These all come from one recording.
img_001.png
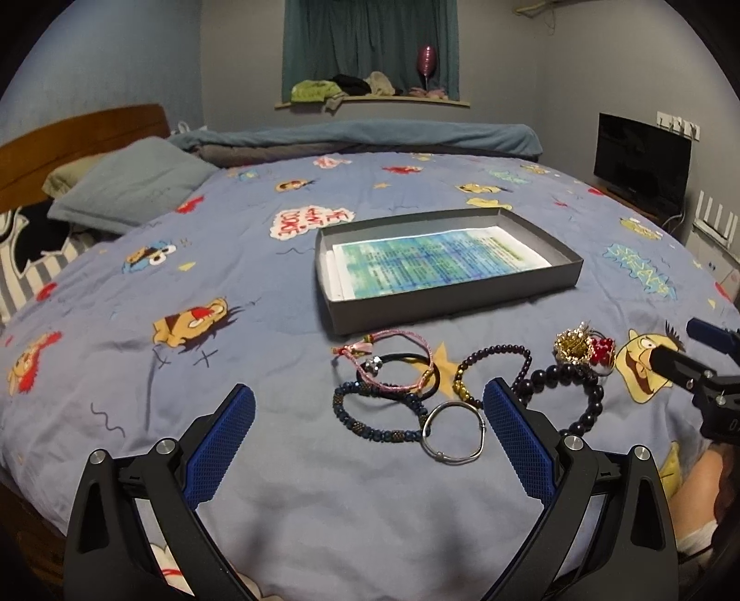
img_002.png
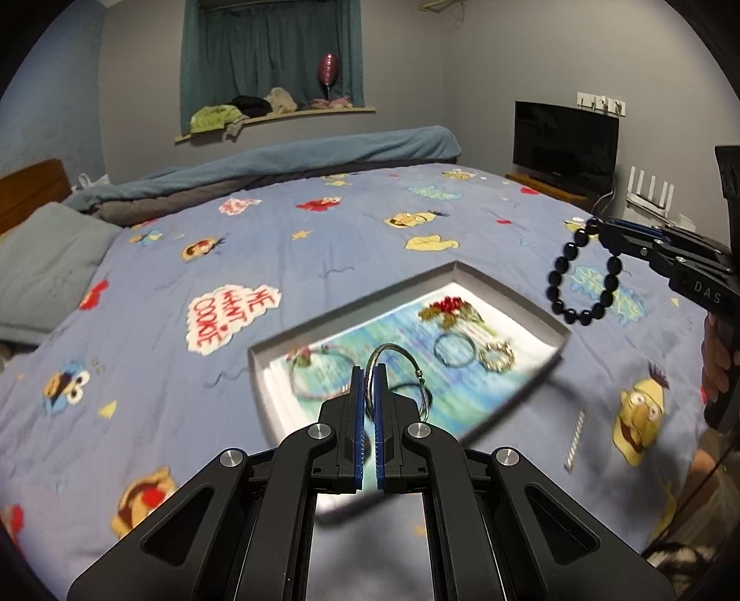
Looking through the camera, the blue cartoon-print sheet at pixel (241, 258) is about 51.2cm away.
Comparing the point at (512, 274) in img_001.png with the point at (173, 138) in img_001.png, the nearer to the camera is the point at (512, 274) in img_001.png.
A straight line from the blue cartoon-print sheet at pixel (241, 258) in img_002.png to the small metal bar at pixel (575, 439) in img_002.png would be 58.4cm long.
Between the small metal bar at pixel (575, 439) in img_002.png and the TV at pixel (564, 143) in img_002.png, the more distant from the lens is the TV.
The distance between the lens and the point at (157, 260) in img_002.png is 53.4cm.
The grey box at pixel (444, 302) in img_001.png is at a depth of 24.7cm.
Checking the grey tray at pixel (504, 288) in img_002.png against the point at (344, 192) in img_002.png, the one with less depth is the grey tray at pixel (504, 288) in img_002.png.
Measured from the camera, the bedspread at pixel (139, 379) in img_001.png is 19.1cm away.
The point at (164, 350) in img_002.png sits 30.8cm from the camera.
